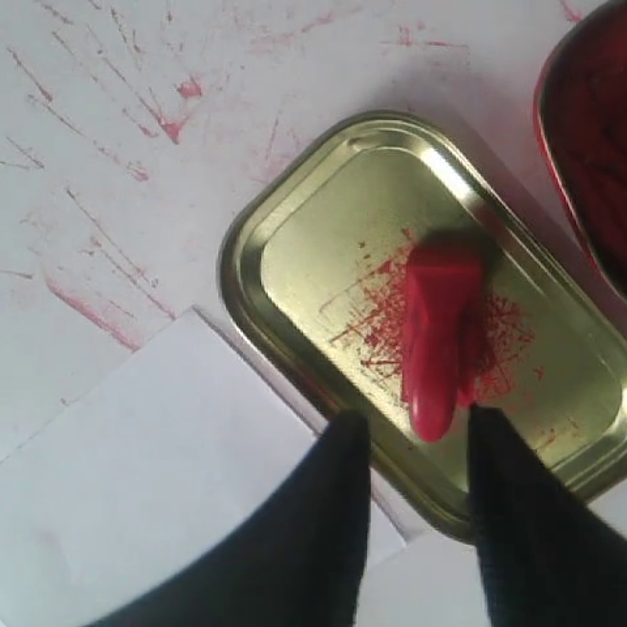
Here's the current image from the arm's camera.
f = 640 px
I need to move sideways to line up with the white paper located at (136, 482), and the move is 0.096 metres to the left.
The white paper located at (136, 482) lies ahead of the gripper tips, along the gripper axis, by 0.086 metres.
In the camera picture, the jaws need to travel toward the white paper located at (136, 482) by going down.
